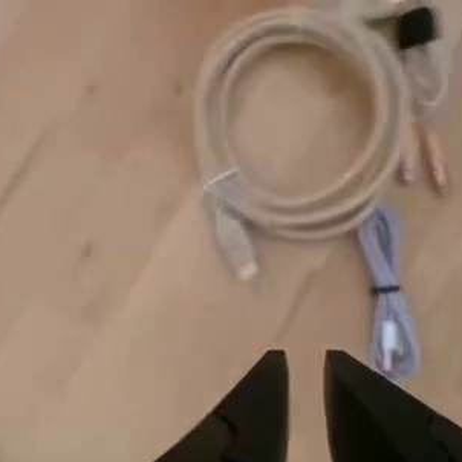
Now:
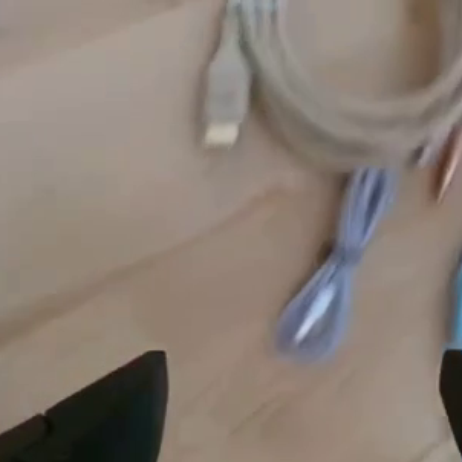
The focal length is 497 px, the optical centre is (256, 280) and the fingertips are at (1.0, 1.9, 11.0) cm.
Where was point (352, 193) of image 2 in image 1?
[365, 246]
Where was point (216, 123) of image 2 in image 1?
[240, 265]
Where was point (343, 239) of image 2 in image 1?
[378, 281]
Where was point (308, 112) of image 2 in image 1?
[296, 214]
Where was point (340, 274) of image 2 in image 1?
[390, 303]
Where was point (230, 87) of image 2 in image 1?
[234, 242]
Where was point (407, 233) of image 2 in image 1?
[435, 232]
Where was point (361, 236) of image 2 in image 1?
[390, 270]
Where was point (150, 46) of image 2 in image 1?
[175, 250]
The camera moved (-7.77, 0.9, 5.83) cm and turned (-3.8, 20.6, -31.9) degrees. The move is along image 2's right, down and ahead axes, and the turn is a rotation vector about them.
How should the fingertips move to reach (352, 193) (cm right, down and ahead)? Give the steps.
Same point in image 1: (365, 246)
Lens distortion: small
With the camera's turn undone = (365, 246) rotated by (3.8, -20.6, 31.9) degrees = (204, 228)
Shift in x = 204 − 352 = -148 px
Pixels from centre = 204 − 256 = -52 px
Depth = (focal length × move right − pixels from centre × move ahead) / shift = (497 × (-7.77) − (-52) × 5.83) / (-148) = (-3861.69 − (-303.16)) / (-148) = -3558.53 / (-148) = 24.0 cm
Right of the camera = (x − centre x) × depth / focal length = (352 − 256) × 24.0 / 497 = 4.6 cm
Down from the camera = (y − centre y) × depth / focal length = (193 − 280) × 24.0 / 497 = -4.2 cm
From the fingertips = (right, down, depth) − fingertips = (4.6, -4.2, 24.0) − (1.0, 1.9, 11.0) = (3.6, -6.1, 13.0) cm
Would the fingertips close on that exact spot? no
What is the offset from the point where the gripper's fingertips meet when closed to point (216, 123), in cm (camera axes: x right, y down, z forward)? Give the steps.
Same point in image 1: (240, 265)
Lens distortion: small
With the camera's turn undone = (240, 265) rotated by (3.8, -20.6, 31.9) degrees = (81, 173)
Shift in x = 81 − 216 = -135 px
Pixels from centre = 81 − 256 = -175 px
Depth = (focal length × move right − pixels from centre × move ahead) / shift = (497 × (-7.77) − (-175) × 5.83) / (-135) = (-3861.69 − (-1020.25)) / (-135) = -2841.44 / (-135) = 21.0 cm
Right of the camera = (x − centre x) × depth / focal length = (216 − 256) × 21.0 / 497 = -1.7 cm
Down from the camera = (y − centre y) × depth / focal length = (123 − 280) × 21.0 / 497 = -6.6 cm
From the fingertips = (right, down, depth) − fingertips = (-1.7, -6.6, 21.0) − (1.0, 1.9, 11.0) = (-2.7, -8.5, 10.0) cm
Would the fingertips close on that exact spot? no
